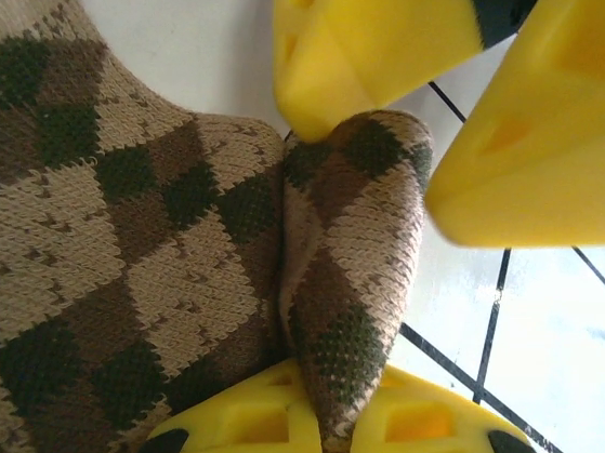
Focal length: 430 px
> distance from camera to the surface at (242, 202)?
The surface at (242, 202) sits 9.1 centimeters from the camera.
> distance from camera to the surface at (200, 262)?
The surface at (200, 262) sits 8.6 centimeters from the camera.
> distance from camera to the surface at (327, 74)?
The surface at (327, 74) sits 9.2 centimeters from the camera.
